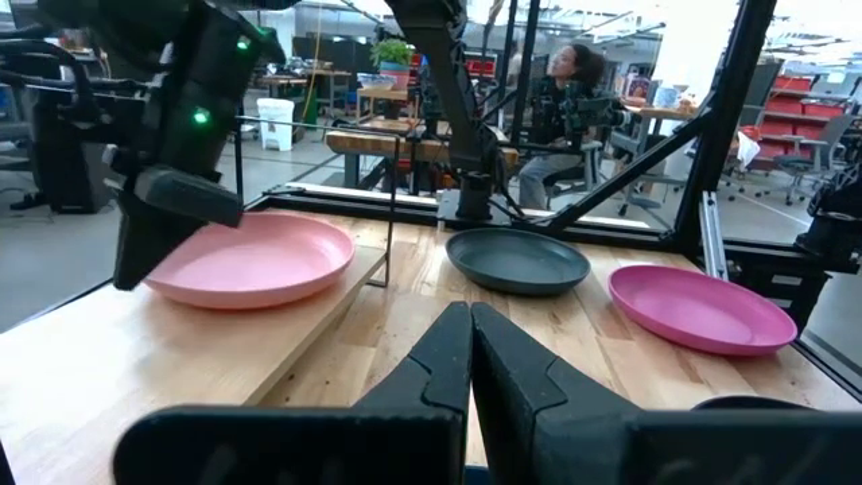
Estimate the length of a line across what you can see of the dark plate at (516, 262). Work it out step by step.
Real size ≈ 18.8 cm
Edges: (448, 250), (586, 275)
Size in the image = √((586 - 448)² + (275 - 250)²) = 140 px
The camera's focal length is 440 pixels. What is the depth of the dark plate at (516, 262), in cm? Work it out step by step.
Distance = focal length · real size / size in the image = 440 · 18.8 / 140 = 59.1 cm
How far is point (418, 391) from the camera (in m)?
0.062
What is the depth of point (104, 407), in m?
0.264
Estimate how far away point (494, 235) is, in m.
0.693
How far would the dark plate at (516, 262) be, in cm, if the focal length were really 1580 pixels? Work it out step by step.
Distance = focal length · real size / size in the image = 1580 · 18.8 / 140 = 212.2 cm
